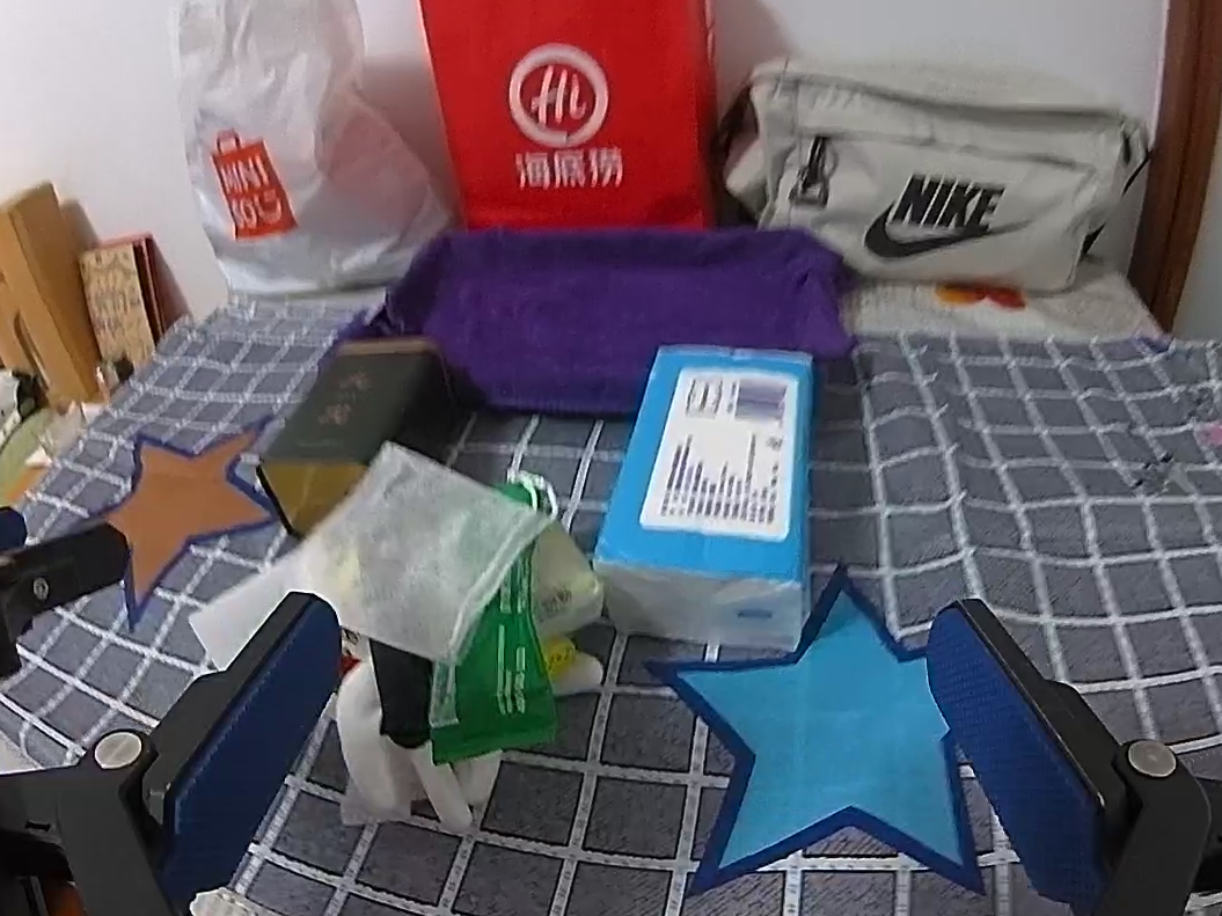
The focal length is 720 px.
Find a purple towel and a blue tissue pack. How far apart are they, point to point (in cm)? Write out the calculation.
Purple towel: at (620, 319), depth ~ 54.6 cm
Blue tissue pack: at (717, 481), depth ~ 32.0 cm
Difference in the image plane ~ 11.0 cm
Depth difference = 54.6 - 32.0 = 22.6 cm
Straight-line distance = sqrt(difference in the image plane**2 + depth difference**2) = sqrt(11.0**2 + 22.6**2) = 25.1 cm
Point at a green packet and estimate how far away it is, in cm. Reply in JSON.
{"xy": [498, 678], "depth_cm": 24.5}
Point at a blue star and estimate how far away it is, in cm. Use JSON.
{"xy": [827, 735], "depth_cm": 26.7}
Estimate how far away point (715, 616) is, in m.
0.302
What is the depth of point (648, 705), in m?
0.289
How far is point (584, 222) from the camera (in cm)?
61.8
